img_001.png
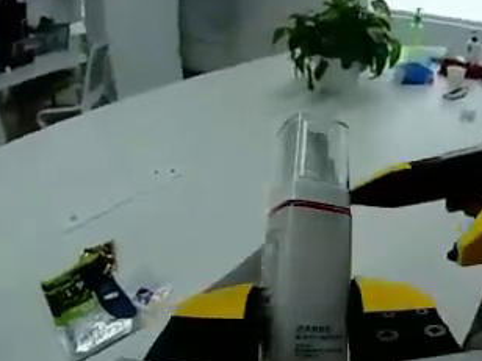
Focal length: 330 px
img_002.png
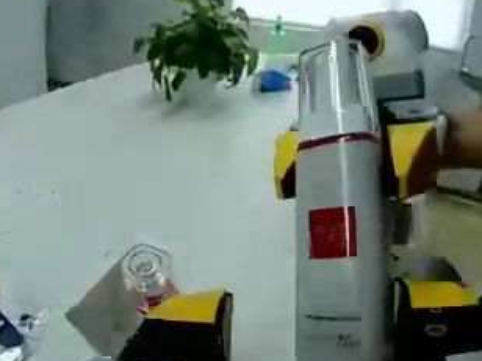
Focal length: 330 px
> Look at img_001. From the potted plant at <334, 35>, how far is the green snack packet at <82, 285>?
~0.849 m
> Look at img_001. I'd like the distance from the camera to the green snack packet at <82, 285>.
Approximately 0.429 m.
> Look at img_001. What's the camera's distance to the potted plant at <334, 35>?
Its depth is about 0.836 m.
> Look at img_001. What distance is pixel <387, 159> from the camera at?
0.643 m from the camera.
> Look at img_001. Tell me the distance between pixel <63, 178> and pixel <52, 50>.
It's about 3.335 m.
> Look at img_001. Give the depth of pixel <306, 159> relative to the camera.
Around 0.120 m.
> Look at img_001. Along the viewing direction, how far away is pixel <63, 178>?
Looks like 0.697 m.
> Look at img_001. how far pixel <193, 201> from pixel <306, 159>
About 0.487 m, straight-line.
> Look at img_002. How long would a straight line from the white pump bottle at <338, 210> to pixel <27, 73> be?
Straight line: 3.288 m.
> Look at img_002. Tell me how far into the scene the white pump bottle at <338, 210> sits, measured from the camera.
Roughly 0.095 m.
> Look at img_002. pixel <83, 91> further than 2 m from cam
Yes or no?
no
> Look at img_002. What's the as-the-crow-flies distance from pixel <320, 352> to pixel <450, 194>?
About 2.421 m, straight-line.
